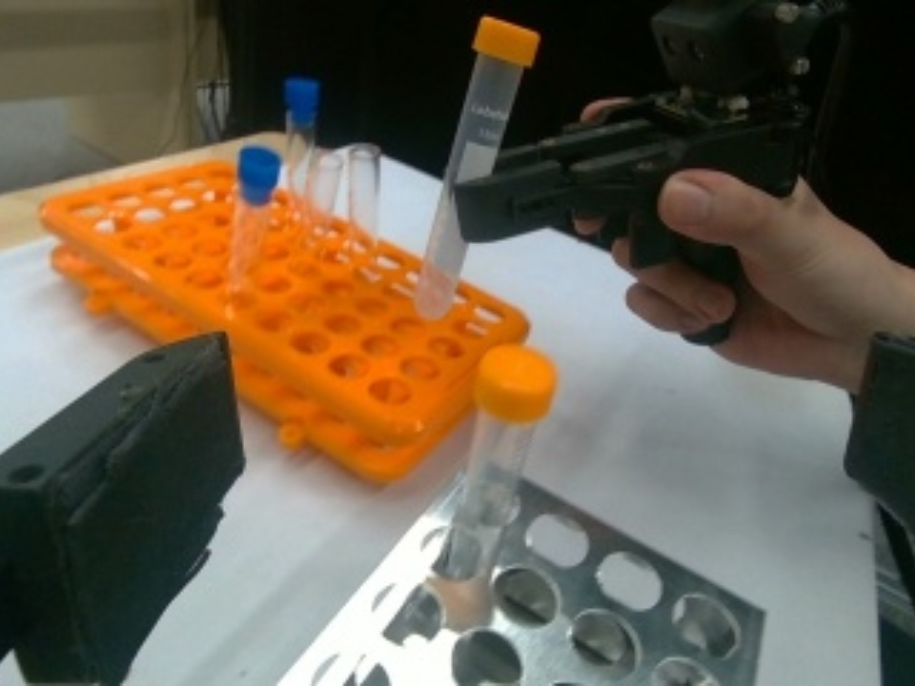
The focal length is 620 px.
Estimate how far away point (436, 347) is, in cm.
30.3
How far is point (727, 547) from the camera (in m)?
0.30
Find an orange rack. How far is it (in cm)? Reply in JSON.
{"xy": [353, 370], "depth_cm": 27.9}
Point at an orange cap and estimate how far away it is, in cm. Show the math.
Position in the image: (516, 375)
Endpoints: (476, 384), (556, 384)
Apparent span = 556 - 476 = 80 px
True span ≈ 2.1 cm
Depth = focal length * true span / apparent span = 620 * 2.1 / 80 = 16.3 cm
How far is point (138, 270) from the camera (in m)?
0.29
